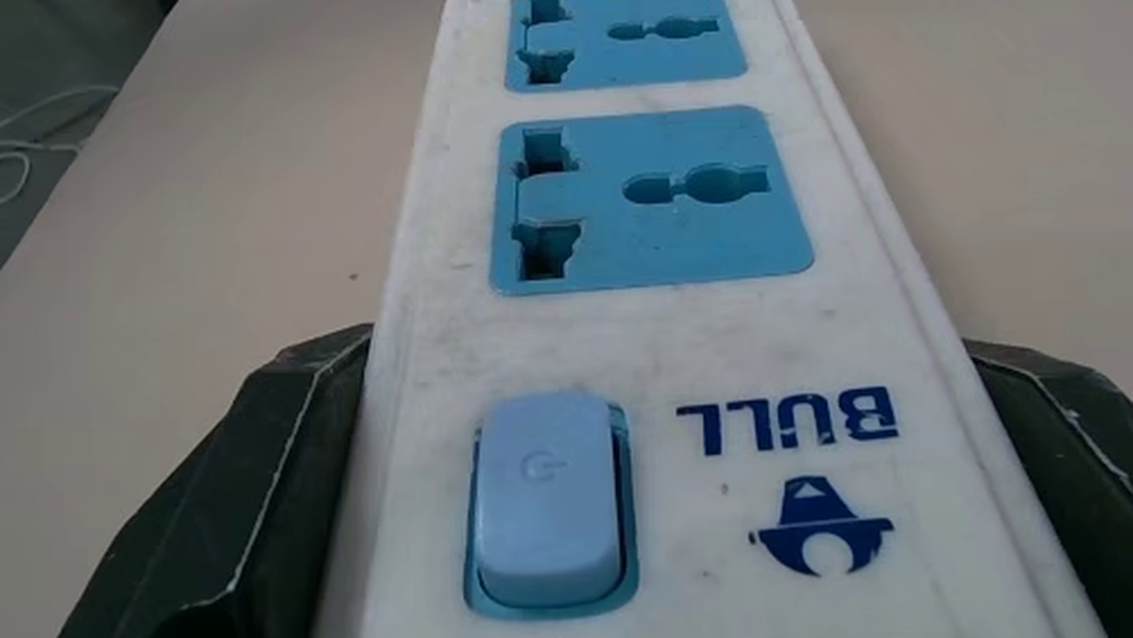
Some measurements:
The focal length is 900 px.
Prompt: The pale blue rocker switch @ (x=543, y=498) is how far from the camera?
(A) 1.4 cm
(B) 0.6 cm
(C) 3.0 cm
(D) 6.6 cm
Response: (D) 6.6 cm

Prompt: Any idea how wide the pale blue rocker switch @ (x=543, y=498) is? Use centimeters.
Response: 1.1 cm.

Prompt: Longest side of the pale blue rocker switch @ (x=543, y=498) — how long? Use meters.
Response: 0.016 m.

